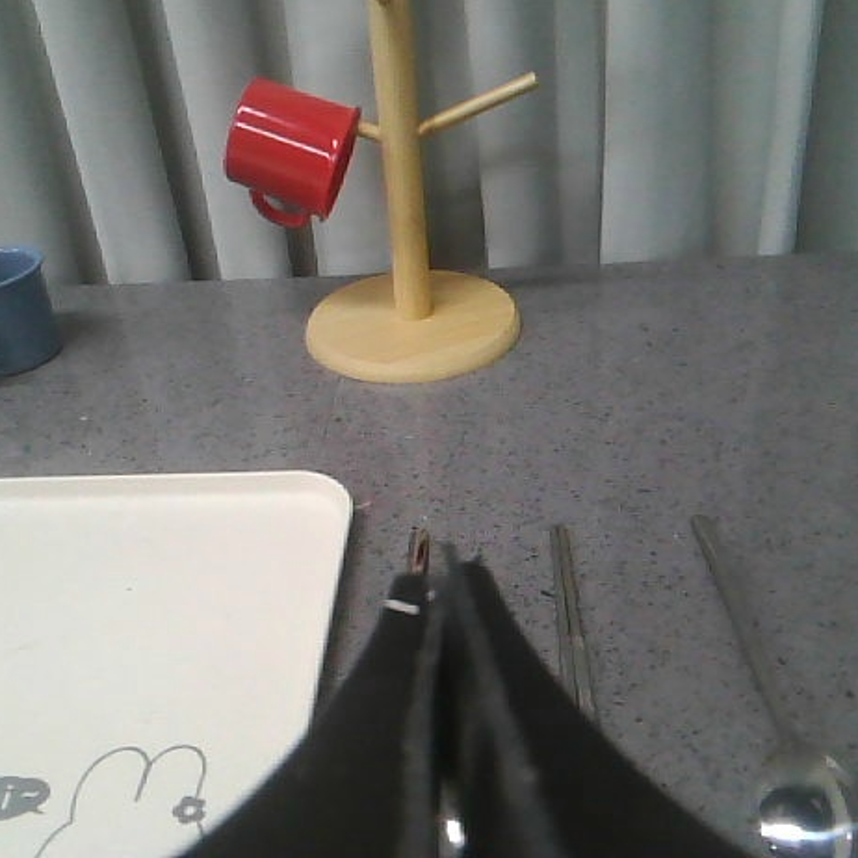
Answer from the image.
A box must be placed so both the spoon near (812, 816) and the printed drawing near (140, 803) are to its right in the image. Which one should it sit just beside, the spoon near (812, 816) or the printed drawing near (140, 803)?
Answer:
the printed drawing
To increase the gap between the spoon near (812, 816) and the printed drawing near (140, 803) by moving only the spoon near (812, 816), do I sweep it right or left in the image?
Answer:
right
